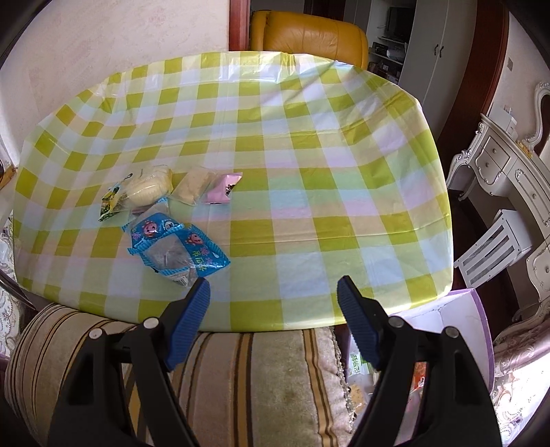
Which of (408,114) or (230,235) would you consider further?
(408,114)

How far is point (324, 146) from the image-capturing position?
388 millimetres

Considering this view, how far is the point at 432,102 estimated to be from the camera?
1210 millimetres

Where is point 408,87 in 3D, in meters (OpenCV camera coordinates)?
(1.335, -1.388, 1.451)

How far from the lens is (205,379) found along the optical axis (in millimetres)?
134

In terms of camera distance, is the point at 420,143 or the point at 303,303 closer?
the point at 303,303

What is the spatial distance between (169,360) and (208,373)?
0.373 feet

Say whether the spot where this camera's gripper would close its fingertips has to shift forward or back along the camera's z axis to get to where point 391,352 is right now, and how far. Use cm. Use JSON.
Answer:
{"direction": "back", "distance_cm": 7.6}

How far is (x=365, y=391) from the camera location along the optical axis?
0.245 m

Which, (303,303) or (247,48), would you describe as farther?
(247,48)

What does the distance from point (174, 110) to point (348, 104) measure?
1.416 ft

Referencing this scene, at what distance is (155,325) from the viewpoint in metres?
0.067

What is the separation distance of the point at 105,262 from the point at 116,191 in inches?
4.78

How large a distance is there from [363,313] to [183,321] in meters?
0.074

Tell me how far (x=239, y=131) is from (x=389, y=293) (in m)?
0.409

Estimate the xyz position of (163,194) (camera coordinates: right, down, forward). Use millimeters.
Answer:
(-160, -46, 273)

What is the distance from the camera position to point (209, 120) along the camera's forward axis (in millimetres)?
438

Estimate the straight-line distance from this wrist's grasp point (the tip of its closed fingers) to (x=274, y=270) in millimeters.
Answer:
113

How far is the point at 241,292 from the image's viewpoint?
0.731 feet

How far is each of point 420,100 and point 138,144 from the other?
2158 mm

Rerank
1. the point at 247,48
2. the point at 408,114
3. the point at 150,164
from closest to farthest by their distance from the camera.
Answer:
the point at 408,114, the point at 150,164, the point at 247,48

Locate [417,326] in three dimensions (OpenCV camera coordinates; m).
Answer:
(0.288, 0.200, 0.319)

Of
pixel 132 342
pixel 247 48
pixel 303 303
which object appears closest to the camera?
pixel 132 342

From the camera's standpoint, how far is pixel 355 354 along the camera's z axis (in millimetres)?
268

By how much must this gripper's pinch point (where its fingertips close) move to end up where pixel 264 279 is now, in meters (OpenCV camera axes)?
(-0.012, 0.023, 0.104)

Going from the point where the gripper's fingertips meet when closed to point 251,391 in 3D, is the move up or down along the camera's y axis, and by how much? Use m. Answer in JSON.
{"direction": "down", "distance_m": 0.095}

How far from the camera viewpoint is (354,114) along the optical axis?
1.287 feet
